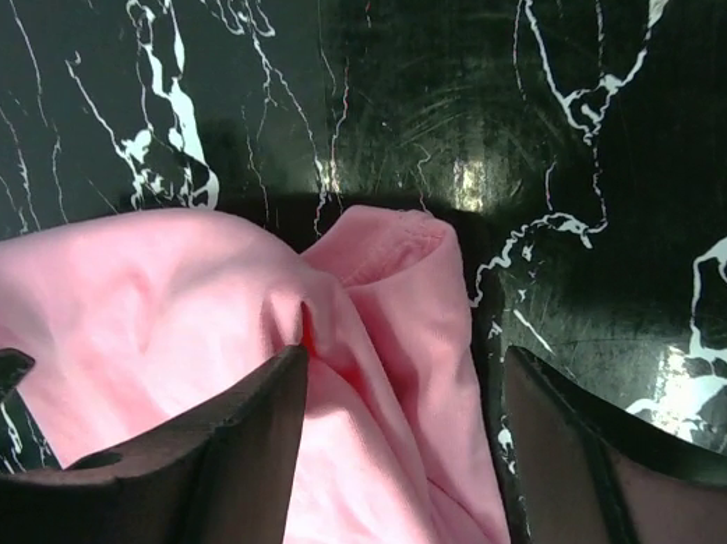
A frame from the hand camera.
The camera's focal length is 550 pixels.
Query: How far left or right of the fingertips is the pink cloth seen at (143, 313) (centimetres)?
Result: 10.8 cm to the left
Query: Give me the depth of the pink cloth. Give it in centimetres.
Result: 22.4 cm
